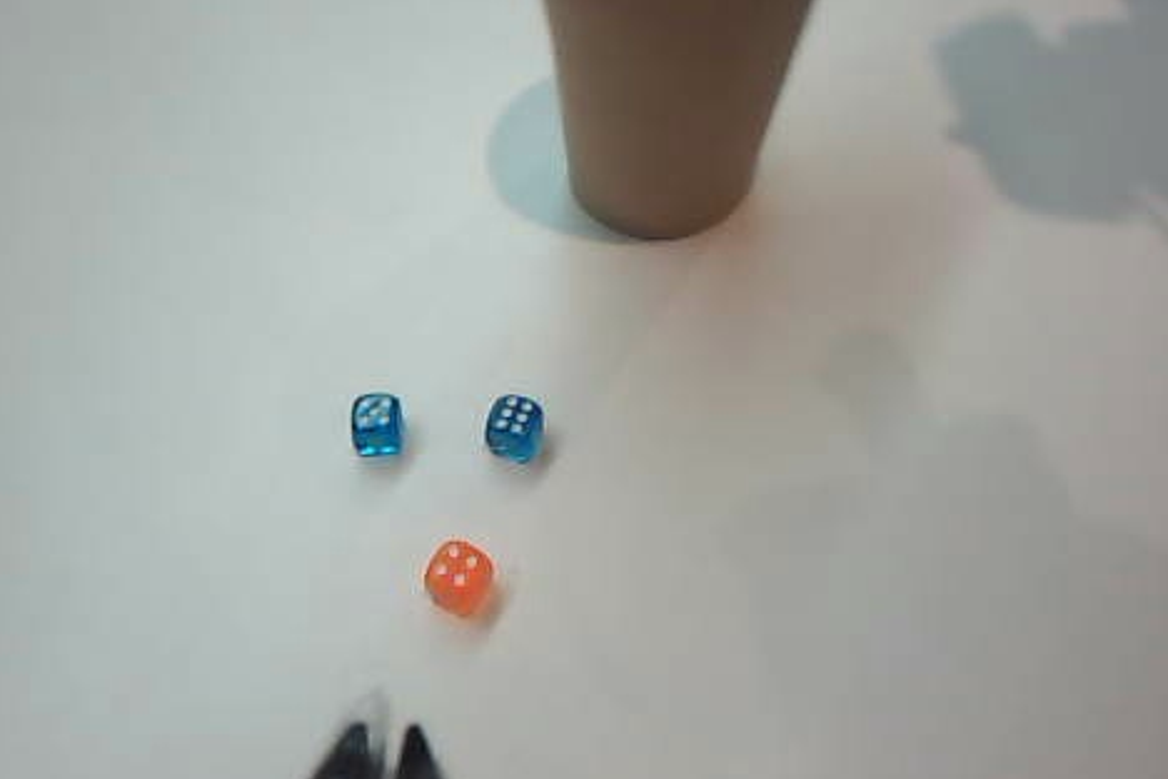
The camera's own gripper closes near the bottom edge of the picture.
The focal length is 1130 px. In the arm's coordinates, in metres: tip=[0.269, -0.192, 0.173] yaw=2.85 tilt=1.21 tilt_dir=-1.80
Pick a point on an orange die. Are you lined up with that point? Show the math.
Orange die: at (462, 580)
Where the gripper would land if lowered straight down: below the picture
Offset right in the picture ≈ -0.017 m
Offset up in the picture ≈ 0.084 m
Picture right, in the arm's axes = (cos(yaw), sin(yaw)) = (cos(2.85), sin(2.85)) = (-0.958, 0.287)
Picture up, in the arm's axes = (-sin(yaw), cos(yaw)) = (-0.287, -0.958)
Move = offset right × picture right + offset up × picture up = -0.017 × (-0.958, 0.287) + 0.084 × (-0.287, -0.958) = (-0.008, -0.085) m
Target = tip + move = (0.269, -0.192) + (-0.008, -0.085) = (0.261, -0.277) m
Distance to move = √((-0.008)² + (-0.085)²) = 0.085 m
Lined up (within 0.02 m)? 0.085 ≥ 0.02, so no
